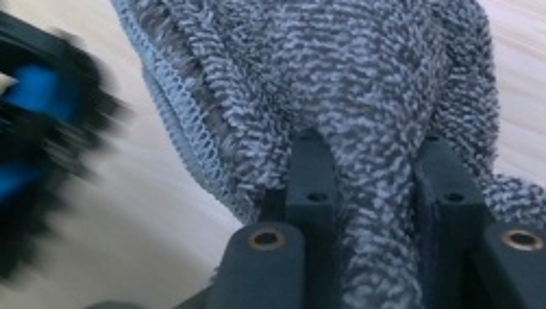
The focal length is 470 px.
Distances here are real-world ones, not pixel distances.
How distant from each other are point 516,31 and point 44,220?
257 mm

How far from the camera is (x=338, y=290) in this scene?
80 millimetres

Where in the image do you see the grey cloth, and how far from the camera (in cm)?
[331, 18], 10.6 cm

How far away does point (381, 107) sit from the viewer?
0.092m

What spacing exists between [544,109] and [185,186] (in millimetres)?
192

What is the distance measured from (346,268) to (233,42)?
6.3 centimetres

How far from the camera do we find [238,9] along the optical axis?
0.121m

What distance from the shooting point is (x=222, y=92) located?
10.6cm

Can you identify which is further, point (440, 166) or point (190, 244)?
point (190, 244)

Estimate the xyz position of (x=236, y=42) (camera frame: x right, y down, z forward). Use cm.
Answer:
(-0.9, -2.8, 11.7)

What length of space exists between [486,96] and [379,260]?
53 mm

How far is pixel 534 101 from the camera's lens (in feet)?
0.780

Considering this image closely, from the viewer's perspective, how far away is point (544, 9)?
0.266 m

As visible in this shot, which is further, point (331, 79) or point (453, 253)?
point (331, 79)

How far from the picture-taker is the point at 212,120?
107 millimetres

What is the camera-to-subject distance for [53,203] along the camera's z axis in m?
0.140

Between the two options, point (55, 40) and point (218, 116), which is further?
point (55, 40)

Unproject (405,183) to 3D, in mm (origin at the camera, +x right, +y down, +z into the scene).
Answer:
(25, 5, 87)
